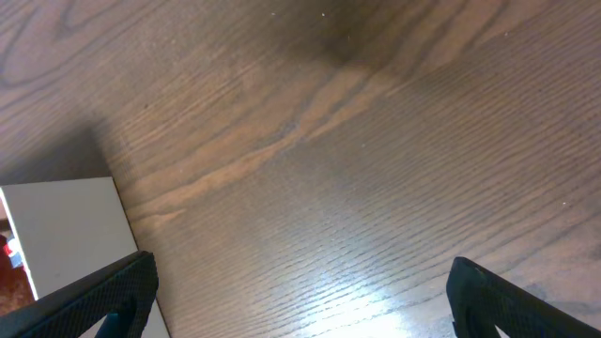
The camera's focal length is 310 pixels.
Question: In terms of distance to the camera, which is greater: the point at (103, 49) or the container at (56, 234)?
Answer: the point at (103, 49)

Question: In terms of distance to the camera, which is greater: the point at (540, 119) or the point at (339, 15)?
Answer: the point at (339, 15)

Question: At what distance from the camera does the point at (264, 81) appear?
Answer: 27.7 centimeters

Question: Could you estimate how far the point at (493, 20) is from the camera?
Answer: 23.1 centimeters

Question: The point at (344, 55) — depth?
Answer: 25.9 centimeters

